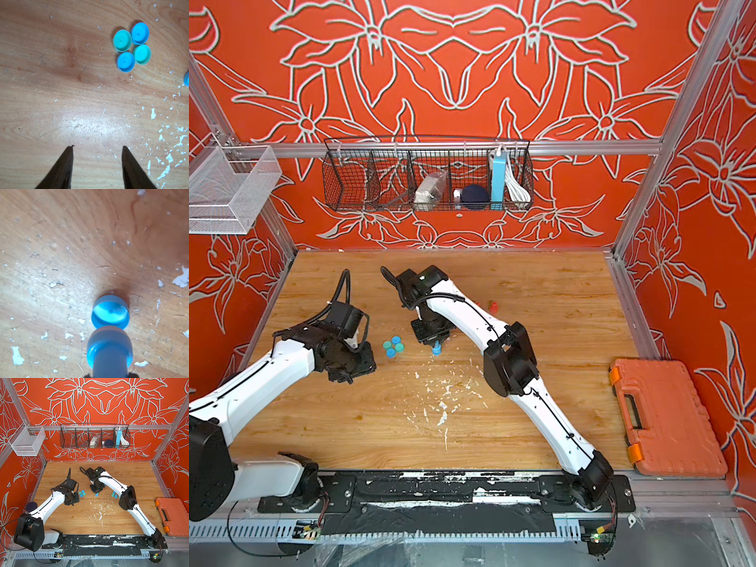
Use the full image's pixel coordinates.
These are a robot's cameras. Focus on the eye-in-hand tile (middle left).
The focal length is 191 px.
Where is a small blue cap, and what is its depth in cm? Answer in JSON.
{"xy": [111, 312], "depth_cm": 12.6}
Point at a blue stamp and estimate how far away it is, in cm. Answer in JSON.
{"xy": [109, 364], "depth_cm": 9.1}
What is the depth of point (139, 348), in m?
0.149
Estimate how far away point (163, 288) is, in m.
0.127
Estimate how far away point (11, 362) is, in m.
0.158
